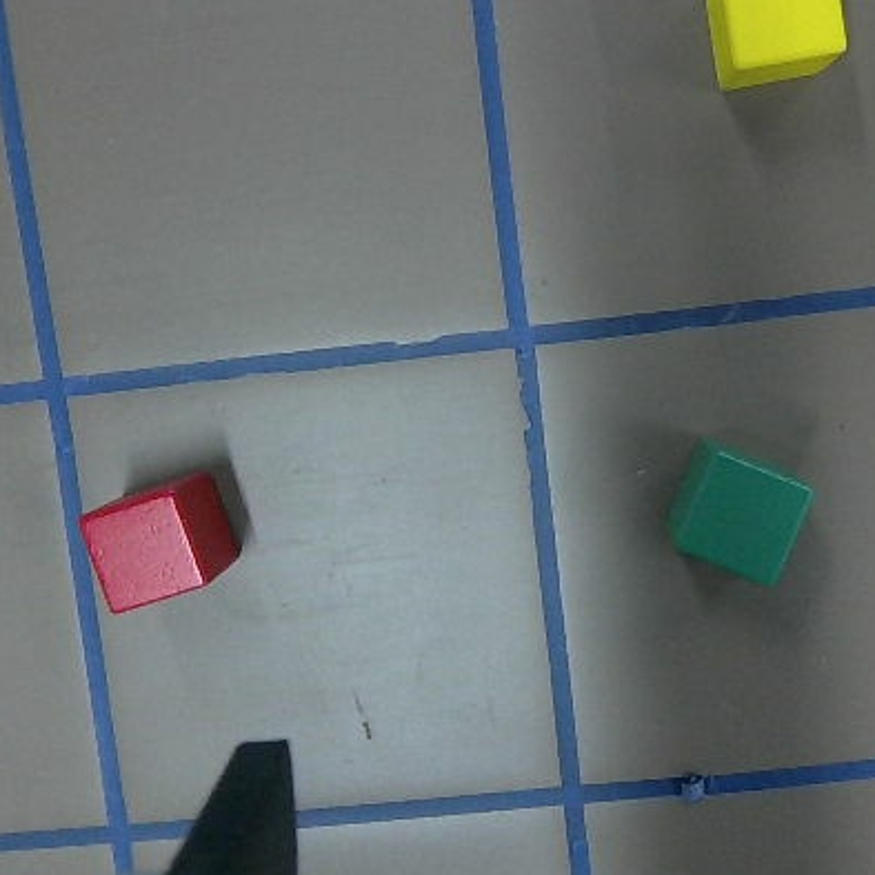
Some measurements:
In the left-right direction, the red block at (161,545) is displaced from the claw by 18.1 cm left.
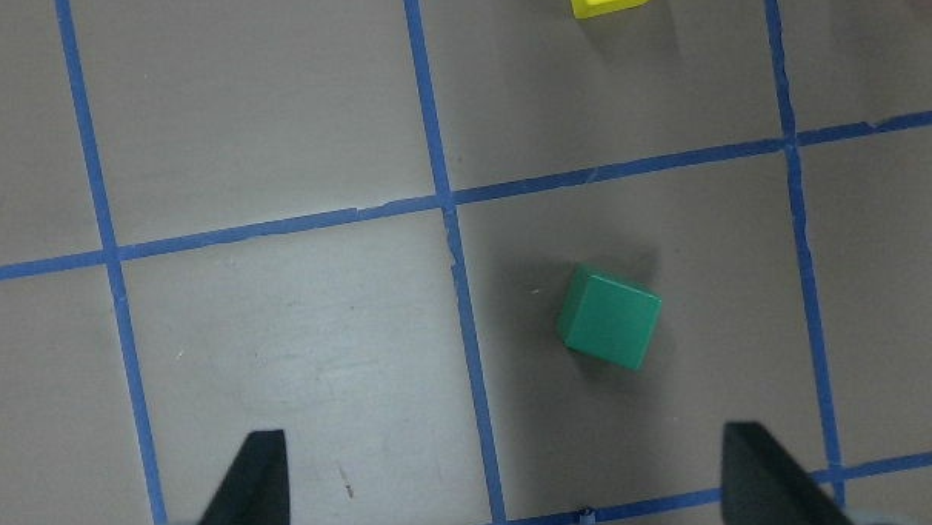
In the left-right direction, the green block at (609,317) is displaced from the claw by 8.9 cm right.
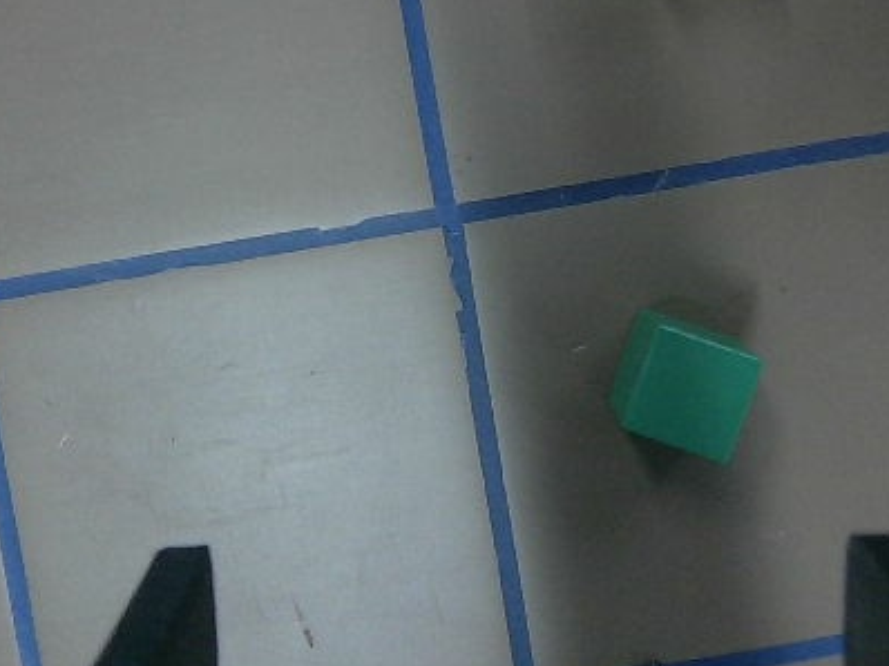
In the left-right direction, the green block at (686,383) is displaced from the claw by 9.1 cm right.
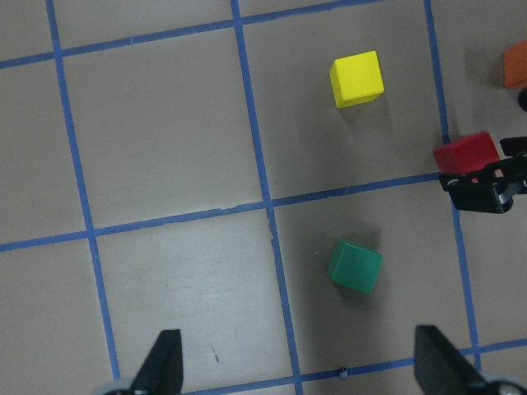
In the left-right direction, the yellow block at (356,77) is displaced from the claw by 9.0 cm right.
